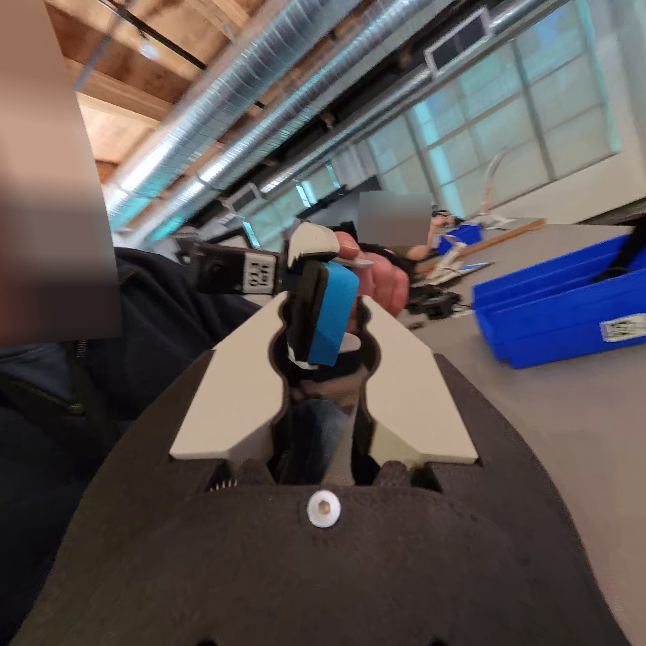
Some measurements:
In camera coordinates, the spot at [577, 406] has a depth of three hundred eight millimetres.
From the camera's viewpoint, the farther of the spot at [525, 384] and the spot at [497, 131] is the spot at [497, 131].
The spot at [246, 284] and the spot at [577, 406] sit about three hundred ninety millimetres from each other.
The spot at [246, 284] appears at a camera distance of two hundred sixty-five millimetres.
As far as I can tell, the spot at [170, 266] is four hundred eight millimetres from the camera.
Of the two, the spot at [132, 409] and the spot at [521, 14], the farther is the spot at [521, 14].
